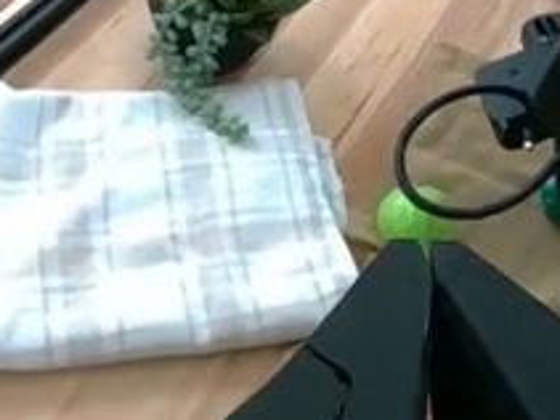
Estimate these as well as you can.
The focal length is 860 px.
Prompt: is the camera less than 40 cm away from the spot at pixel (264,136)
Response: no

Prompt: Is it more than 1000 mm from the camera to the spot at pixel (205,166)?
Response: no

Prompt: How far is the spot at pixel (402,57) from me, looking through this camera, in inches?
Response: 27.1 in

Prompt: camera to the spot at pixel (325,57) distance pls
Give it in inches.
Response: 26.7 in

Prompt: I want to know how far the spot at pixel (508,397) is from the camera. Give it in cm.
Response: 6.9 cm

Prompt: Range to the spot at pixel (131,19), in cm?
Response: 67.3 cm

